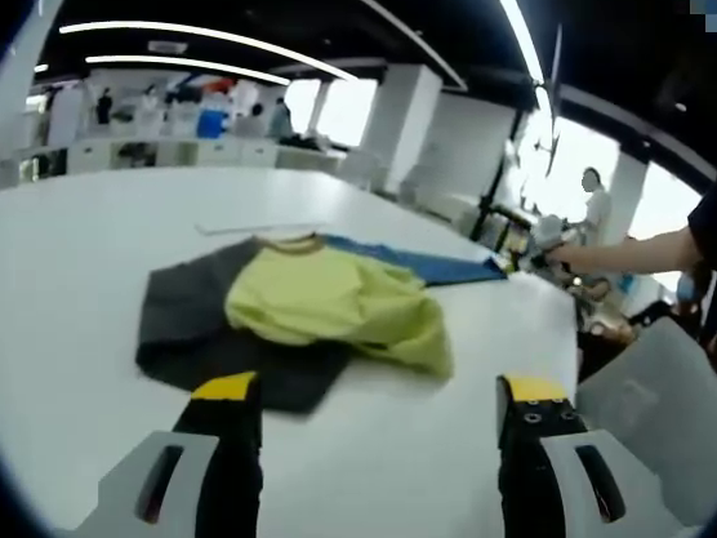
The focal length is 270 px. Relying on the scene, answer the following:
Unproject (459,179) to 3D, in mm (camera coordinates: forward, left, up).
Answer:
(4467, -1788, 1585)

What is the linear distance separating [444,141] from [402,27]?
2448mm

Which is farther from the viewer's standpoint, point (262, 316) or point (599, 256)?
point (599, 256)

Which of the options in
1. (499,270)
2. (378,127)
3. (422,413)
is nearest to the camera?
(422,413)

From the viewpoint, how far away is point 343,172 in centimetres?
276.8

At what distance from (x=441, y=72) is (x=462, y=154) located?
62.25 inches

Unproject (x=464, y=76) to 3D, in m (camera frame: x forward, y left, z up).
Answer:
(3.644, -1.797, 3.348)

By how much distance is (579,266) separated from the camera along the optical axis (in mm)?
432

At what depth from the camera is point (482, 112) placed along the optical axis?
4.017 metres

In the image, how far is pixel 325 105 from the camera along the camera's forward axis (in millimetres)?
5228

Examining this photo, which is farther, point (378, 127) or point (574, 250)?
point (378, 127)

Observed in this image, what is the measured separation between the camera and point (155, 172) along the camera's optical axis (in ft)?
2.188

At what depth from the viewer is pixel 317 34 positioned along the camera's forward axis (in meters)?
3.360

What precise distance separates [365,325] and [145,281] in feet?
0.883

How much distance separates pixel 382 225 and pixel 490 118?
15.515ft

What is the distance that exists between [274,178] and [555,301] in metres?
0.963

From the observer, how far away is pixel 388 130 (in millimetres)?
4196

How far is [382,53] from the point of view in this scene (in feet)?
12.141

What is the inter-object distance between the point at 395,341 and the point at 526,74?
4.469 metres

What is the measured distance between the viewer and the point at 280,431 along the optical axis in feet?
0.564

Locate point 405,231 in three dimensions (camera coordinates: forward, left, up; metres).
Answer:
(0.723, -0.126, 0.100)

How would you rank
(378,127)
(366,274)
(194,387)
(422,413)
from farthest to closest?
(378,127) > (366,274) > (422,413) > (194,387)

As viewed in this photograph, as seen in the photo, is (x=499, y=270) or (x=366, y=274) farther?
(x=499, y=270)
